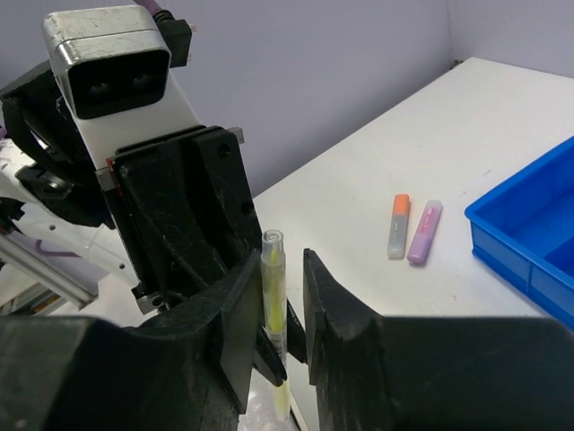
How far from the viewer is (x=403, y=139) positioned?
696 millimetres

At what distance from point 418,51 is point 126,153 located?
0.82m

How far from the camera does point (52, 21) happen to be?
0.445ft

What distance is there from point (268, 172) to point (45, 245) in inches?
18.02

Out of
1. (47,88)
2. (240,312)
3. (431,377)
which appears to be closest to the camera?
(431,377)

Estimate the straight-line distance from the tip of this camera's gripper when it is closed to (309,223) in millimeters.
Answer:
492

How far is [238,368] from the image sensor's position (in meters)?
0.11

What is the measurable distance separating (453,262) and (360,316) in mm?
448

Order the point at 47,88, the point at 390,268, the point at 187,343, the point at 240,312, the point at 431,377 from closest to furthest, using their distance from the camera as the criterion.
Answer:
the point at 431,377 → the point at 187,343 → the point at 240,312 → the point at 47,88 → the point at 390,268

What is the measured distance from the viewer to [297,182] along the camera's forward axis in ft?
2.42

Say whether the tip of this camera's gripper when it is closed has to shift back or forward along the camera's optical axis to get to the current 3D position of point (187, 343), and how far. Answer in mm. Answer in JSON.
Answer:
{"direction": "back", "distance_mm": 86}

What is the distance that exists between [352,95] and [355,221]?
340 millimetres

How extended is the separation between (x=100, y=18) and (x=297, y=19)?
599mm

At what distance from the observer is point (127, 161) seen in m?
0.16

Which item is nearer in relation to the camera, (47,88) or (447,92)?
(47,88)

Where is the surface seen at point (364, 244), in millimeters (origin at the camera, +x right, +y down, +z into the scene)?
(110, 50, 557)

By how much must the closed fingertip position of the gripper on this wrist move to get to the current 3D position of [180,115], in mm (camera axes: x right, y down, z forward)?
(-55, -71, 37)

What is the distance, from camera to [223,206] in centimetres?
17.9

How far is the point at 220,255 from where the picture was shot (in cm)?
18.9

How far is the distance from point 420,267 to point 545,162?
7.92 inches

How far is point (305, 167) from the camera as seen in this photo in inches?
30.07

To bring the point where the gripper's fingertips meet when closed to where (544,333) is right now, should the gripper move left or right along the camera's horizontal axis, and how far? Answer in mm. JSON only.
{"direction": "right", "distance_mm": 29}

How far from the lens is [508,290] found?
0.42 m

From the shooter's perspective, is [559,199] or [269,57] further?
[269,57]

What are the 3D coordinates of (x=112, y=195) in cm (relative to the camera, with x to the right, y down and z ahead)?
(-9.2, -0.9, 17.7)

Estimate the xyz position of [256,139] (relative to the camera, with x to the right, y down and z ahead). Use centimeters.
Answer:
(-8.2, -15.5, 74.8)

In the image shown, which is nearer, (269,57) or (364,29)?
(269,57)
